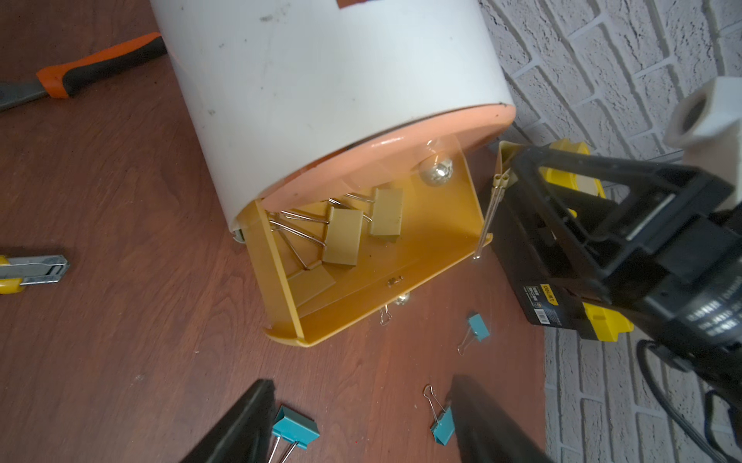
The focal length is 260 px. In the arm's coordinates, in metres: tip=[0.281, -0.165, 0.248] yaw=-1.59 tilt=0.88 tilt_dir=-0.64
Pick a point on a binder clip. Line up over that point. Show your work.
Binder clip: at (441, 428)
Spot straight below the gripper: (242, 325)
Error right in the image ≈ 0.306 m
Error up in the image ≈ -0.166 m
Image right, in the arm's axes = (cos(yaw), sin(yaw)) = (cos(-1.59), sin(-1.59)) = (-0.019, -1.000)
Image up, in the arm's axes = (-sin(yaw), cos(yaw)) = (1.000, -0.019)
Move = error right × image right + error up × image up = 0.306 × (-0.019, -1.000) + (-0.166) × (1.000, -0.019) = (-0.172, -0.303) m
New position = tip + move = (0.281, -0.165) + (-0.172, -0.303) = (0.109, -0.468) m
Distance to move = √((-0.172)² + (-0.303)²) = 0.348 m
Lined up before moving (within 0.02 m)? 0.348 ≥ 0.02, so no
